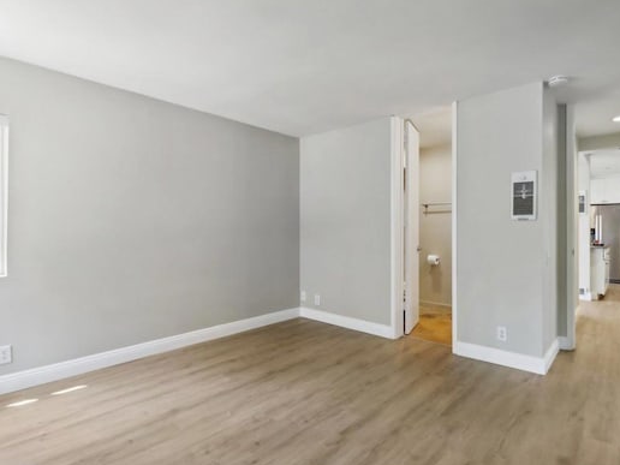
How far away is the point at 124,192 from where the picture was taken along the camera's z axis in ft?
10.9

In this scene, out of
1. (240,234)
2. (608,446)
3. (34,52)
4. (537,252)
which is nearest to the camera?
(608,446)

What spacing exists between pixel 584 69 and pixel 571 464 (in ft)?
9.06

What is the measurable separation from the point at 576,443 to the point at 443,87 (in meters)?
2.76

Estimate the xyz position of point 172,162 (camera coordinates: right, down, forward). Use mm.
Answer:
(-1398, -707, 3678)

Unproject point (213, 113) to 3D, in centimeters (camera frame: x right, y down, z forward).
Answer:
(-106, -131, 399)

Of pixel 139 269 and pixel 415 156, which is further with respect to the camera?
pixel 415 156

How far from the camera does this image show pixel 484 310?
3390mm

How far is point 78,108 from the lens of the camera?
3041 mm

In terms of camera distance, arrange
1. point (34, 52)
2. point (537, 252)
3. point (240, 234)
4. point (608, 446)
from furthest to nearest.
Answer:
point (240, 234) > point (537, 252) > point (34, 52) > point (608, 446)

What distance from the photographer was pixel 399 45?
247cm

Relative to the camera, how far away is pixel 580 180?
6251 millimetres

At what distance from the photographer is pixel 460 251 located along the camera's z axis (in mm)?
3560

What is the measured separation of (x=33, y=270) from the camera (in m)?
2.80

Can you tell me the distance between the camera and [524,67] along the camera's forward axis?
281cm

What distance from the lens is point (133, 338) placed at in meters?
3.38

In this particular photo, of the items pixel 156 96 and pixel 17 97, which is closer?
pixel 17 97

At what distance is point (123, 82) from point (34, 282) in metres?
1.80

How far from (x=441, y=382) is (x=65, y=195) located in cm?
341

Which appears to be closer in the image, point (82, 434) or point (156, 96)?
point (82, 434)

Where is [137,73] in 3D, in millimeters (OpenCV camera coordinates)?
(-1410, -1296, 2962)

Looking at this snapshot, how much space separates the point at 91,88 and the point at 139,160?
69 cm

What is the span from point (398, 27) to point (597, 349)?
3.74m
